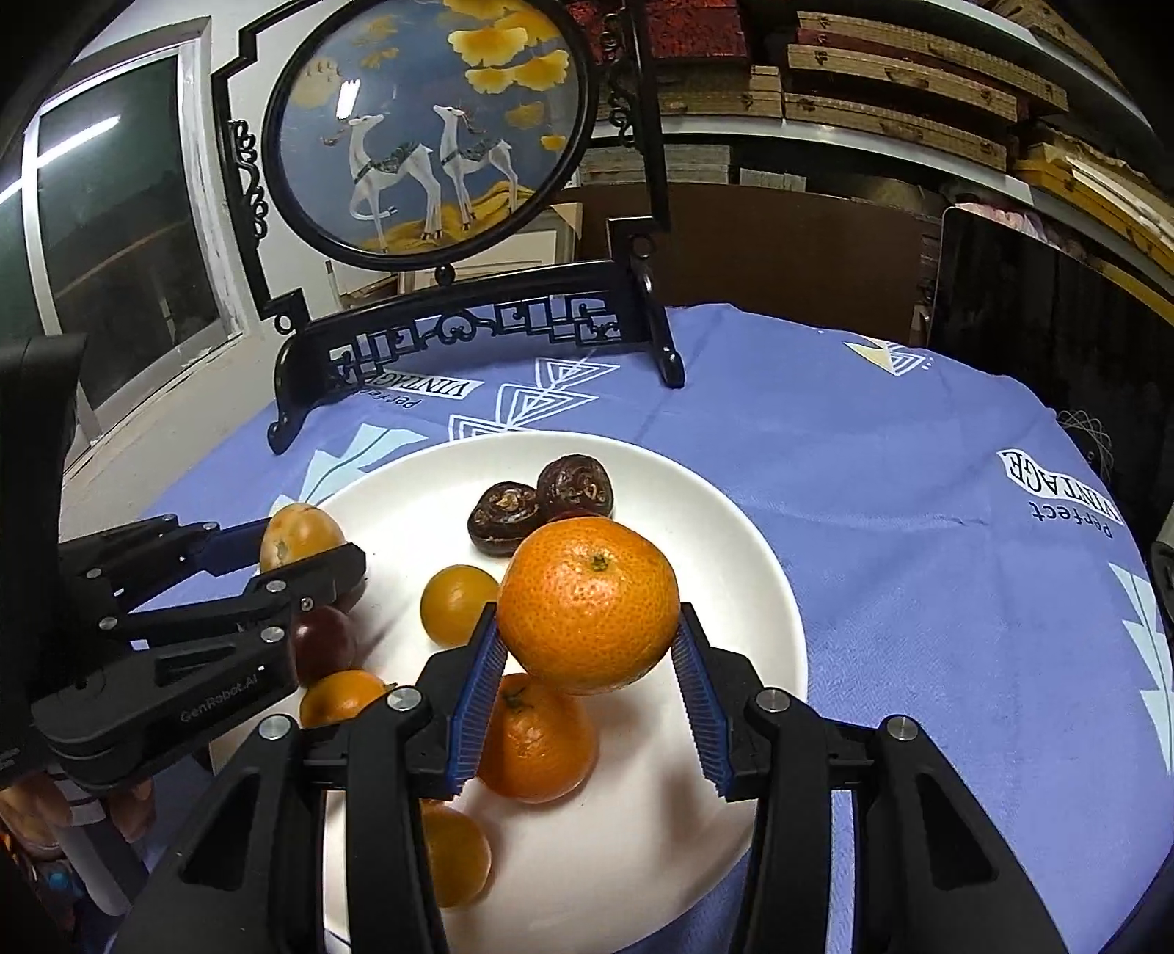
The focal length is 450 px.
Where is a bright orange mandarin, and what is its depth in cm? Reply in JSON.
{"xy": [588, 601], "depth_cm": 9.5}
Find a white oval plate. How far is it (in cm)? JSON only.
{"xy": [596, 869], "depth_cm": 11.0}
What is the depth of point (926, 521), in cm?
20.9
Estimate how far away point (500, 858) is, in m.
0.115
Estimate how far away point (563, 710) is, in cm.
12.6
